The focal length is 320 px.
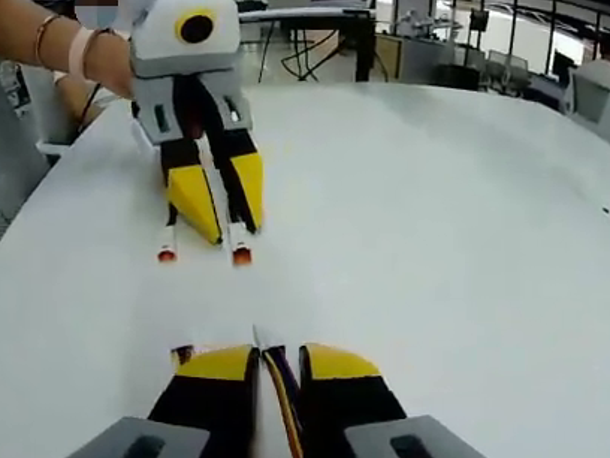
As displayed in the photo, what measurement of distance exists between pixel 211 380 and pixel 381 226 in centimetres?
15.2

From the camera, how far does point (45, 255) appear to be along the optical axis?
158 millimetres

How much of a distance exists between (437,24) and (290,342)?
19.323 feet

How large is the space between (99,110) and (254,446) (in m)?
1.035

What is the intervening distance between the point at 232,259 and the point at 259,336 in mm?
54

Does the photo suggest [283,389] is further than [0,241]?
No

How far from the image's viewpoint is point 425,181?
26.1cm

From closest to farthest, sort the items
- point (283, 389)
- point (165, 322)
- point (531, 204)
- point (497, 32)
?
point (283, 389), point (165, 322), point (531, 204), point (497, 32)

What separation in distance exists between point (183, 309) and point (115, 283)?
0.150 ft

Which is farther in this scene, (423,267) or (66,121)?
(66,121)

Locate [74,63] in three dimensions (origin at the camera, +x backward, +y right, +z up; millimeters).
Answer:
(-200, -208, 150)

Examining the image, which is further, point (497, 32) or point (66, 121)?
point (497, 32)

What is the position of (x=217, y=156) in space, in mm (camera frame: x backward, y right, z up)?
(-200, -58, 48)

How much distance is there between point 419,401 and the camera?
0.112m

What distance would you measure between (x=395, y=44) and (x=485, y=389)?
16.865 feet

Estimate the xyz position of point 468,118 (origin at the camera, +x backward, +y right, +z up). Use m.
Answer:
(-0.453, 0.278, 0.176)

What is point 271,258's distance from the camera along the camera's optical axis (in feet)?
0.582

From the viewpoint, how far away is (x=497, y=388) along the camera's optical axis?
0.370ft

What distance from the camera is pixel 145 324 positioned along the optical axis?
0.437 ft

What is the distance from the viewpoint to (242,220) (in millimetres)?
192

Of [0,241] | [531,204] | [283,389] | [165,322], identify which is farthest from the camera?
[531,204]

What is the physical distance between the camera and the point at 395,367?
0.413ft

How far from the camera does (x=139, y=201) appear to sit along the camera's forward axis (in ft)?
0.706
